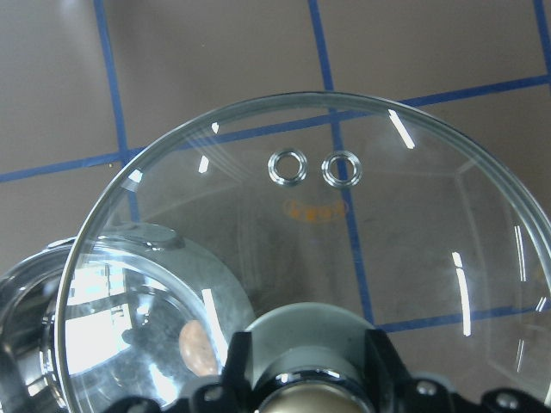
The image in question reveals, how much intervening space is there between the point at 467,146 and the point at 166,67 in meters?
0.36

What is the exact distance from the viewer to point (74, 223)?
0.46 m

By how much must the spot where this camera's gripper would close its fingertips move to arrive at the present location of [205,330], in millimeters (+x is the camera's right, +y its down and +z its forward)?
(-55, 15, 75)

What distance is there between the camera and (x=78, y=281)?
19.8 cm

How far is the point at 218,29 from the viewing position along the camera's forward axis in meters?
0.45

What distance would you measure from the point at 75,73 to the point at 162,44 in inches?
4.29

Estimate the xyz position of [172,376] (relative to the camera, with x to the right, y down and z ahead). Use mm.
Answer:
(-62, 99, 228)

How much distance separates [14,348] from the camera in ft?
1.20

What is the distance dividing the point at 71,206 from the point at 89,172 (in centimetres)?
4.5

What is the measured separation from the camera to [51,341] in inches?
15.46

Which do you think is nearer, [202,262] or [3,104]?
[202,262]

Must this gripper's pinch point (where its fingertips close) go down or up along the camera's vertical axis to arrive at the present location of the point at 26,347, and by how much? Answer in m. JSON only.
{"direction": "down", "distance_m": 0.076}

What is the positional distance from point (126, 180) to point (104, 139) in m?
0.30

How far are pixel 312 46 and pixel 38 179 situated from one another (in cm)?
35.3

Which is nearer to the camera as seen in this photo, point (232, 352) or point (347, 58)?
point (232, 352)

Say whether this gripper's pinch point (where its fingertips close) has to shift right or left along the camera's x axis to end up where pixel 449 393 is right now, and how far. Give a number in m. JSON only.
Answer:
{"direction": "right", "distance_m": 0.036}

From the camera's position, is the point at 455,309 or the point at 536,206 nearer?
the point at 536,206

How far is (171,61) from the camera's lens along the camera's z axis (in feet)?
1.49

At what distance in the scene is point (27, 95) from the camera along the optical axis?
0.47 metres

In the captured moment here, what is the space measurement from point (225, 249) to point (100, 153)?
0.994 feet

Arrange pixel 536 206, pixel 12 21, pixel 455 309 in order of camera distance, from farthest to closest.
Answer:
pixel 12 21, pixel 455 309, pixel 536 206

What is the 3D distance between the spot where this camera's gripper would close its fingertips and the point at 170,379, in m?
0.11

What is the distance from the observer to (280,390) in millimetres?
126

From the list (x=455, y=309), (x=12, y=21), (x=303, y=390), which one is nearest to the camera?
(x=303, y=390)

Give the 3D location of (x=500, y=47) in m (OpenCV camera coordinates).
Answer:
(0.236, -0.168, 0.425)

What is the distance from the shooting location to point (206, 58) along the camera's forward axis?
17.76 inches

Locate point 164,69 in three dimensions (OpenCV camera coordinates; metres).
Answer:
(-0.133, -0.154, 0.455)
